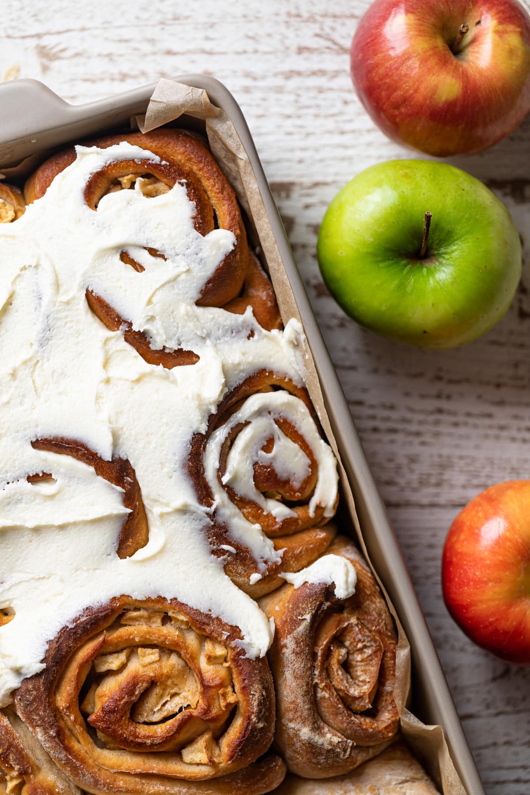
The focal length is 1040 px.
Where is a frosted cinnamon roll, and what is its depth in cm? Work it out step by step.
Pixel: (208, 215)
Edges: (106, 137), (265, 327)
Size in the image = √((265 − 106)² + (327 − 137)²) = 248 px
Actual size ≈ 9.3 cm
Depth = focal length × actual size / size in the image = 1040 × 9.3 / 248 = 39.0 cm
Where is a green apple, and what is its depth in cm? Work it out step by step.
Pixel: (411, 273)
Edges: (327, 210), (512, 295)
Size in the image = √((512 − 327)² + (295 − 210)²) = 204 px
Actual size ≈ 7.9 cm
Depth = focal length × actual size / size in the image = 1040 × 7.9 / 204 = 40.3 cm
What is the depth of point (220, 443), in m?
0.375
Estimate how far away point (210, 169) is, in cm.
39.4
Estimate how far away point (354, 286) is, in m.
0.409
